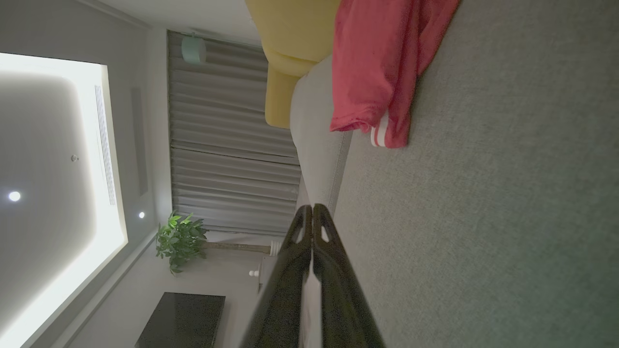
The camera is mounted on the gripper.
Pick the farther one: the potted plant located at (182,239) or the garment located at (377,67).
=> the potted plant
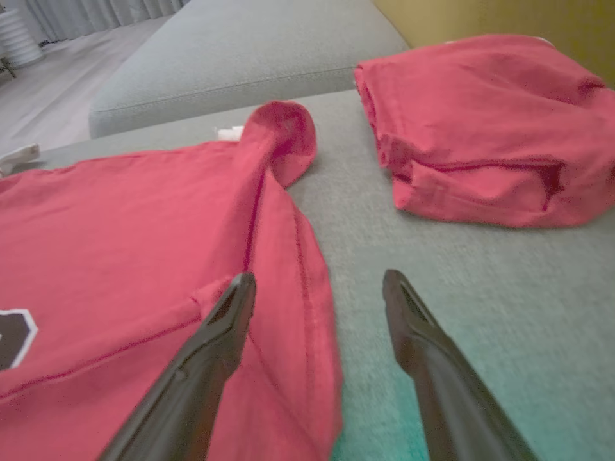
Pick the farther one: the jersey located at (97,212) or the spot at pixel (286,414).
=> the jersey located at (97,212)
